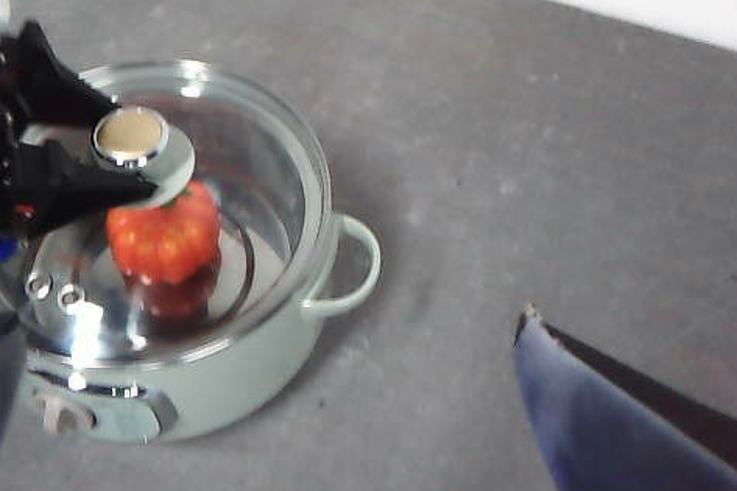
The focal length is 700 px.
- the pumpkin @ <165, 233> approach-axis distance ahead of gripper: 31 centimeters
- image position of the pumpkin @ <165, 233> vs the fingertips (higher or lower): higher
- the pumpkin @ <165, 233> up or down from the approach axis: down
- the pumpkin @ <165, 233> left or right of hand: left
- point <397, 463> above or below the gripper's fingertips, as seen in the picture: below
